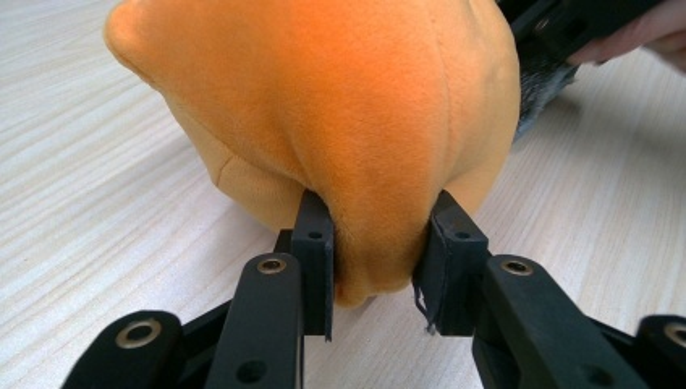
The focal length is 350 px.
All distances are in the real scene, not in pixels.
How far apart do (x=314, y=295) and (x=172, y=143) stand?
0.147 meters

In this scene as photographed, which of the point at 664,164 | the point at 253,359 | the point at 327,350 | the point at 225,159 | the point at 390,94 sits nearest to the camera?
the point at 253,359

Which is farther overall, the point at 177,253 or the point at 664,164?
the point at 664,164

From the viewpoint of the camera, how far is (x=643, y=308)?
15.0 cm

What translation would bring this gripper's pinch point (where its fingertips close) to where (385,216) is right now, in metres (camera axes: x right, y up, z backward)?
(0.000, 0.002, 0.032)

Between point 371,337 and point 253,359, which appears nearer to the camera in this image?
point 253,359

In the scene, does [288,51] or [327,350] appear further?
[327,350]

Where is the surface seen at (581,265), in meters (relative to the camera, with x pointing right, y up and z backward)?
(0.110, -0.033, -0.161)

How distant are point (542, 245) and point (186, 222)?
166 millimetres

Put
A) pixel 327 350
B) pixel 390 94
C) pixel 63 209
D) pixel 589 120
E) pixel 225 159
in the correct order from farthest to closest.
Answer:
pixel 589 120
pixel 63 209
pixel 327 350
pixel 225 159
pixel 390 94

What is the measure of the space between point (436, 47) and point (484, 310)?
0.055 m

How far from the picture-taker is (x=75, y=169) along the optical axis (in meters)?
0.171

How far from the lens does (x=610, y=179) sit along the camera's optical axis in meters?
0.198

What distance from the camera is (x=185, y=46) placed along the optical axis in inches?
3.26

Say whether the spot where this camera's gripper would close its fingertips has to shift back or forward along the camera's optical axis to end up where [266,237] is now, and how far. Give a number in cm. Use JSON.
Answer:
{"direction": "forward", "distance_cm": 4.3}

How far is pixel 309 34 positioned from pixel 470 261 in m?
0.058

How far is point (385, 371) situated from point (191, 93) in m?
0.111

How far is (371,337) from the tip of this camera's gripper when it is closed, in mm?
51

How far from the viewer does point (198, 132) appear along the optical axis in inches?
4.21

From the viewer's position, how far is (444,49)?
0.255 feet

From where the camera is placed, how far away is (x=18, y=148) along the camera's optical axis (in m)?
0.176

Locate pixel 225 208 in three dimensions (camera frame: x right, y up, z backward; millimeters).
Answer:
(-55, -6, -165)

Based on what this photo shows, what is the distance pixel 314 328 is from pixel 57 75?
0.240 meters

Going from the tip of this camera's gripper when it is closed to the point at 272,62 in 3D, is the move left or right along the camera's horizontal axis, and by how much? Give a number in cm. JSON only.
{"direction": "left", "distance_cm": 2.8}

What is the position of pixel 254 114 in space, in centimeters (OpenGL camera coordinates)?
(-2.1, 1.9, -8.2)

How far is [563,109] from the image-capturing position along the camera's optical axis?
237 mm

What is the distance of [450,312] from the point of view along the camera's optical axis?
0.260 ft
